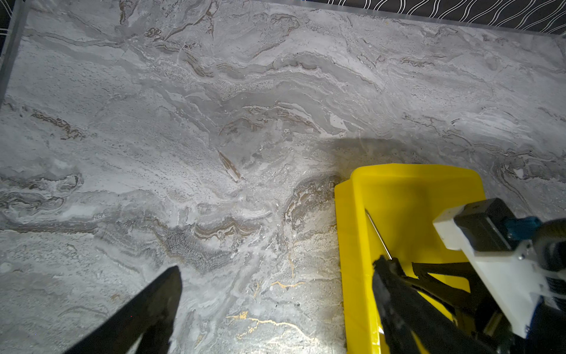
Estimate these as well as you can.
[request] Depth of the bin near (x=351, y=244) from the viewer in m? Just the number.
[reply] 0.234
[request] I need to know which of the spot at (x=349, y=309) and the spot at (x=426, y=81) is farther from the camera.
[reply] spot at (x=426, y=81)
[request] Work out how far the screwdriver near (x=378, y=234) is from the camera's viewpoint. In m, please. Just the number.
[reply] 0.290
